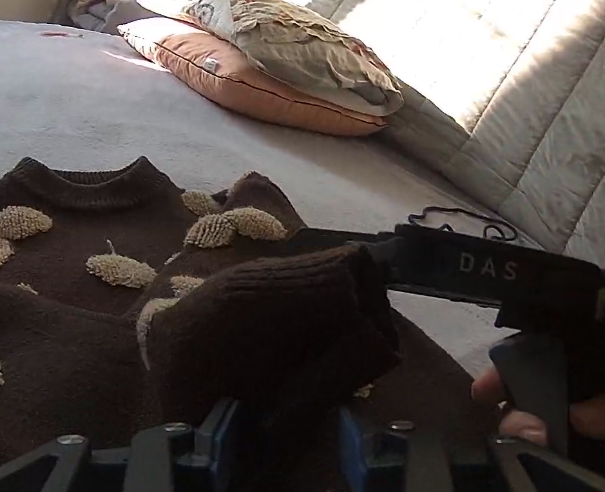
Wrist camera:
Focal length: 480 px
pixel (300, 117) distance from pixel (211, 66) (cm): 19
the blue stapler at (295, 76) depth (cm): No blue stapler in view.
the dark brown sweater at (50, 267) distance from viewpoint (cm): 27
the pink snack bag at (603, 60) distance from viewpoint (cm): Not in frame.
